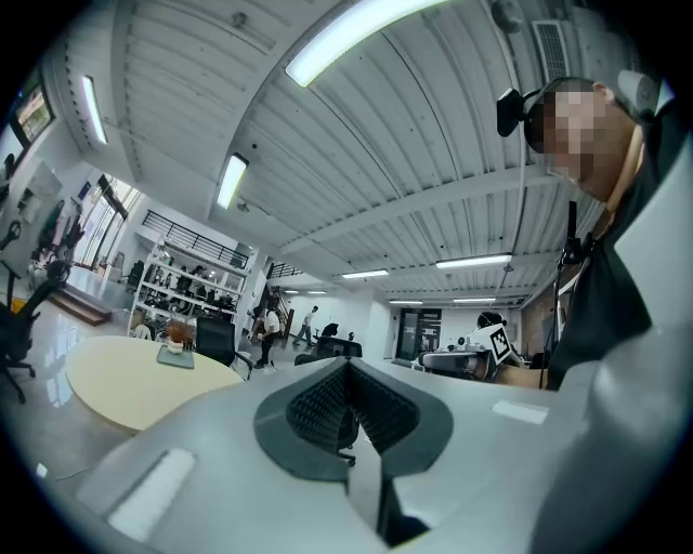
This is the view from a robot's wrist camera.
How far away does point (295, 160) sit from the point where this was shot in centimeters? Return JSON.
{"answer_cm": 166}
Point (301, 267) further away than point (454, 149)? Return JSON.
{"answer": true}
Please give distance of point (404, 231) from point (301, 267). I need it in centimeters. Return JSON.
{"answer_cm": 309}
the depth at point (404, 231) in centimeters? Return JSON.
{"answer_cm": 258}
